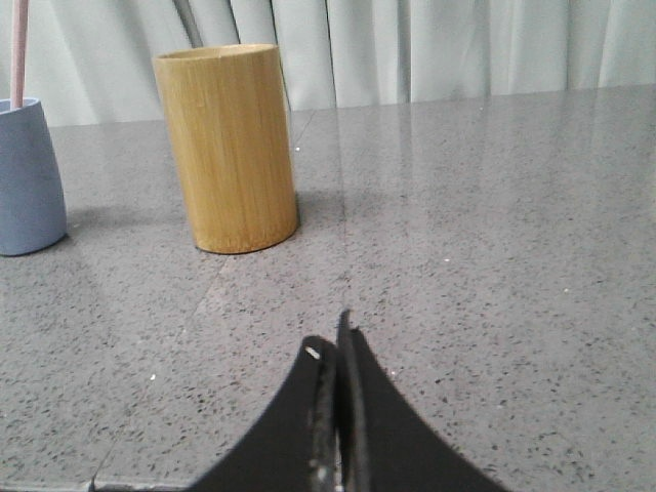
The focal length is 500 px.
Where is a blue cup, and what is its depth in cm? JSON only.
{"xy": [33, 209], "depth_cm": 37.9}
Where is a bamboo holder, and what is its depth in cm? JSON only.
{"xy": [221, 91], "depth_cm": 30.9}
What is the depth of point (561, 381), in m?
0.219
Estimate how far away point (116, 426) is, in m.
0.221
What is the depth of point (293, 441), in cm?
7.2
